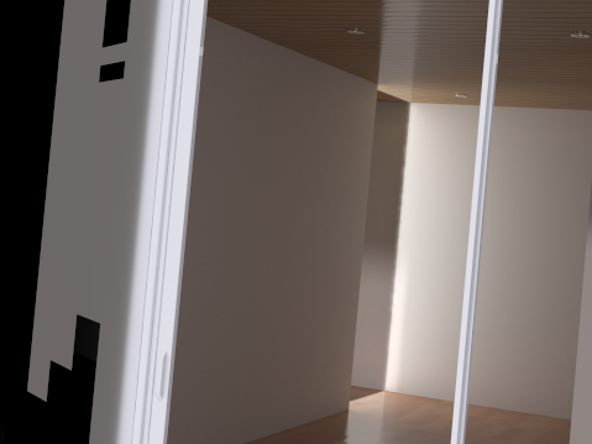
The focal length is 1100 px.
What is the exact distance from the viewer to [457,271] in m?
9.97

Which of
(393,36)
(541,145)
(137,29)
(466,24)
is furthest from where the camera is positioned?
(541,145)

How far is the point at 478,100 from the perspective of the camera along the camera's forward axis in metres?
9.55

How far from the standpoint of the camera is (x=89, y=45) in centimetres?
398

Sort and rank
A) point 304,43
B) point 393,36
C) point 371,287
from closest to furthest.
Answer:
point 393,36 → point 304,43 → point 371,287

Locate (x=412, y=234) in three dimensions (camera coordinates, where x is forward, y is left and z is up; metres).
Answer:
(10.17, -1.08, -0.11)

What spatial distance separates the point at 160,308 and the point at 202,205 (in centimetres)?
287

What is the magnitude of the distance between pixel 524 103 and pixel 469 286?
634cm

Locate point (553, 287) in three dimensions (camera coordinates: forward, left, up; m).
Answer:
(9.59, -2.26, -0.58)

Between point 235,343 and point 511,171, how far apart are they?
368 cm

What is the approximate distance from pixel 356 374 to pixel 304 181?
3.02 m

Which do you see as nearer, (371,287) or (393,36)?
(393,36)

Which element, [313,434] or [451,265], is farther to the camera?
[451,265]

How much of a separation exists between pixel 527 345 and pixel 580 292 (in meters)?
0.67

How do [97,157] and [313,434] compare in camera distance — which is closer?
[97,157]

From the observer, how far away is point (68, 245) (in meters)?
3.99

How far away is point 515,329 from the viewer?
9.72 m

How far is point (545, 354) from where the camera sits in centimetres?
960

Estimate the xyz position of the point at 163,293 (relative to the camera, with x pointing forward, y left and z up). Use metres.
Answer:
(3.85, 0.46, -0.25)

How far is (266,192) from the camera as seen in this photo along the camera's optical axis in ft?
24.4

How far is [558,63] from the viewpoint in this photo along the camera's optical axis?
7067 millimetres

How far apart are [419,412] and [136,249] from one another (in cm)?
579

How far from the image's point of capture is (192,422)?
6802 millimetres
